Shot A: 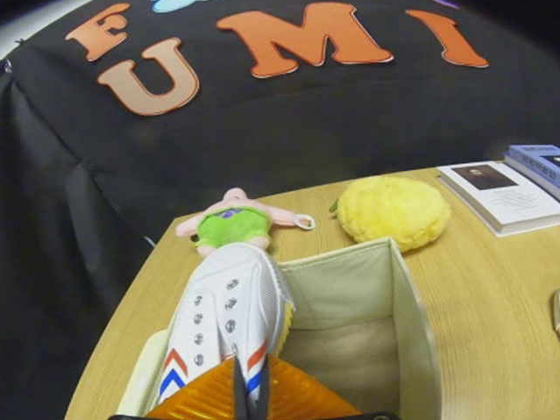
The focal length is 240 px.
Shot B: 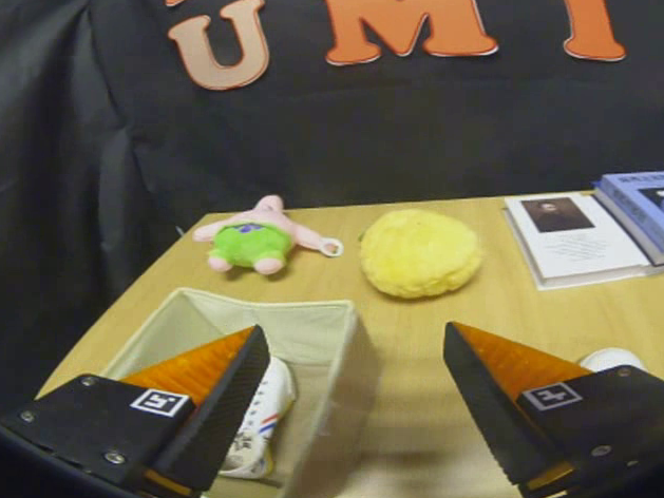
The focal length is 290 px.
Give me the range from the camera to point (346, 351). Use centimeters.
19.2 centimeters
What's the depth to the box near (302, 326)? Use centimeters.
24.6 centimeters
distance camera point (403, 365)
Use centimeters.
29.1 centimeters
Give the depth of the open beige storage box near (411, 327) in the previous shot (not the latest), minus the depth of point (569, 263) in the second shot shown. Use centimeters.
-14.0 centimeters
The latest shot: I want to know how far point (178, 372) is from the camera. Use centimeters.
10.1 centimeters
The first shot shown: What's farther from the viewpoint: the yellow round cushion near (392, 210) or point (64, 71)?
point (64, 71)
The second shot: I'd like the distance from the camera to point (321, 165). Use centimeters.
59.0 centimeters
